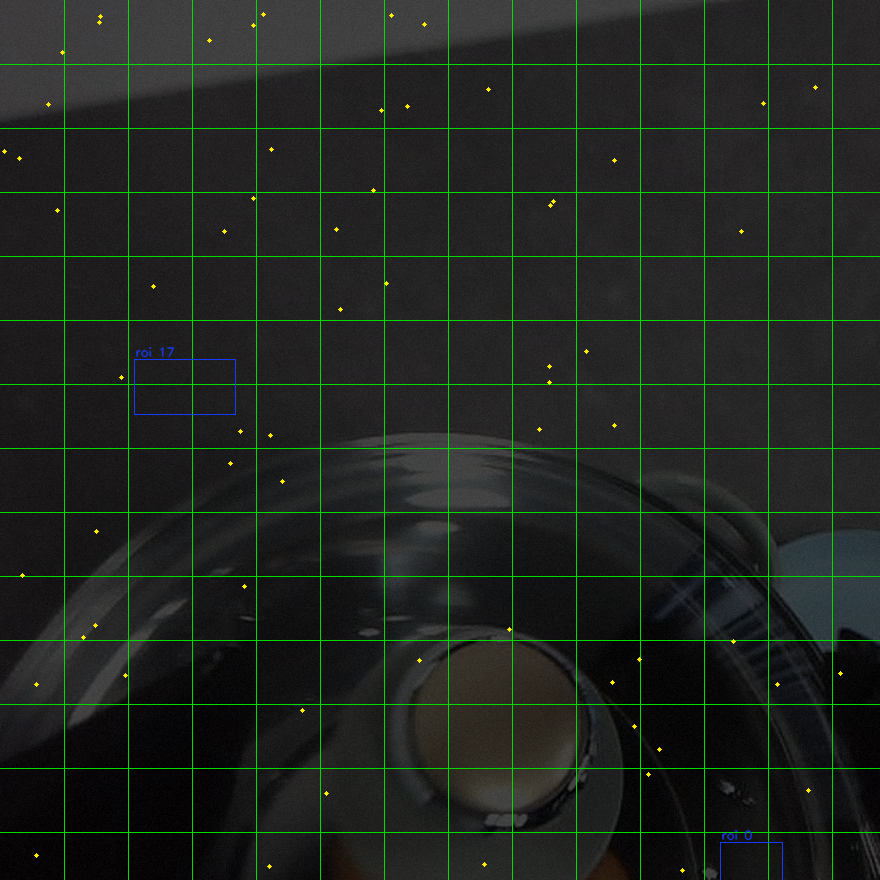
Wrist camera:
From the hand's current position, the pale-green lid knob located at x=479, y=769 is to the left.
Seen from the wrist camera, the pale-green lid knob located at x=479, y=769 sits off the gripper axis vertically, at 5.5 centimetres down.
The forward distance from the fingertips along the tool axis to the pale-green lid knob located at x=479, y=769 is 4.6 centimetres.
